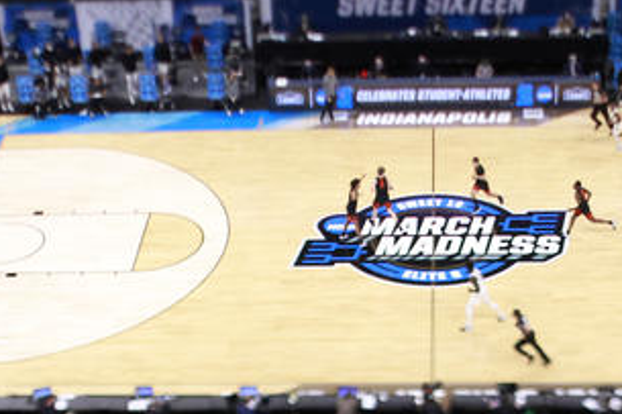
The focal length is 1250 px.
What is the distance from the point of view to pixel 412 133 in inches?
1244

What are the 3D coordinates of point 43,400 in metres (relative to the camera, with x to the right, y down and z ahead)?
(-4.60, 3.34, 22.71)

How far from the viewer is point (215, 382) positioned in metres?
23.7

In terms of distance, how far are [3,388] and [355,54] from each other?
48.2 ft

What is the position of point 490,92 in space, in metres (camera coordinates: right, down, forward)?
(4.66, -2.96, 32.24)

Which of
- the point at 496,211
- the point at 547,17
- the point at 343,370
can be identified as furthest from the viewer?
the point at 547,17

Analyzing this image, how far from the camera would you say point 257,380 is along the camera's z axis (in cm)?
2367

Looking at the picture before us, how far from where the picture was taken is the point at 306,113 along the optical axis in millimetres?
33175

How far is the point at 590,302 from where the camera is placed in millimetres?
24806

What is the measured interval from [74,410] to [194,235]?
636 centimetres

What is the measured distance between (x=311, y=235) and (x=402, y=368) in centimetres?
508

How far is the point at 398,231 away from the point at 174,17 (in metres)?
12.4

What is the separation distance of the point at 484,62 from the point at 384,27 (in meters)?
3.81

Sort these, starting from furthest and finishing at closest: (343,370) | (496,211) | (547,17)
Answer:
(547,17)
(496,211)
(343,370)

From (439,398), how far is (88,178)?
1188 centimetres

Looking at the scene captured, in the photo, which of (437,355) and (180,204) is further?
(180,204)

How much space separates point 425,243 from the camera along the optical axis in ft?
88.2

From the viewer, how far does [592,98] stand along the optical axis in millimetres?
32211

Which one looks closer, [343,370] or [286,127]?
[343,370]

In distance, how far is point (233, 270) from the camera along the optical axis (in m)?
26.8

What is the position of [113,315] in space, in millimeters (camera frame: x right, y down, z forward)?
(-3914, 2134, 25823)

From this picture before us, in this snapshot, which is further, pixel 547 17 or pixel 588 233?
pixel 547 17

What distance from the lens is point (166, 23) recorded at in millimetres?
36555
